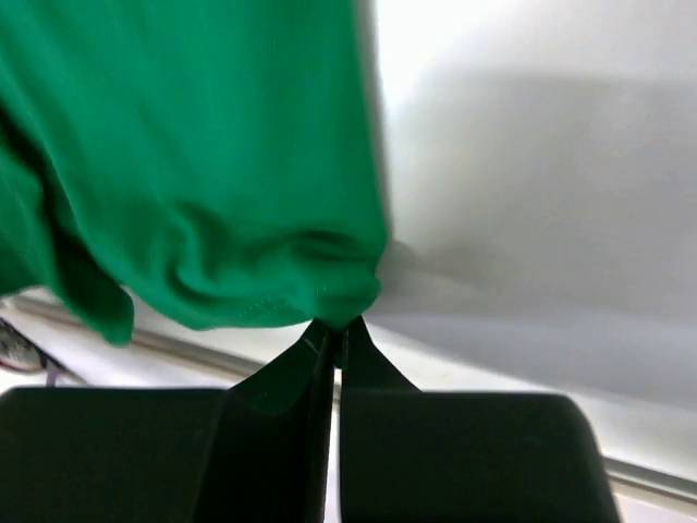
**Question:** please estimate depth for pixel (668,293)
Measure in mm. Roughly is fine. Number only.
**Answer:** 103

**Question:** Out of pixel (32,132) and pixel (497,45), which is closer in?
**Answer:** pixel (497,45)

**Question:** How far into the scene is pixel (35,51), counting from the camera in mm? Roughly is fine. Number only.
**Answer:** 119

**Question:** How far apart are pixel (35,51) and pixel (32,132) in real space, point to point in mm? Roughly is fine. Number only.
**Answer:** 34

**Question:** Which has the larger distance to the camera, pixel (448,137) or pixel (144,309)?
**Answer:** pixel (144,309)

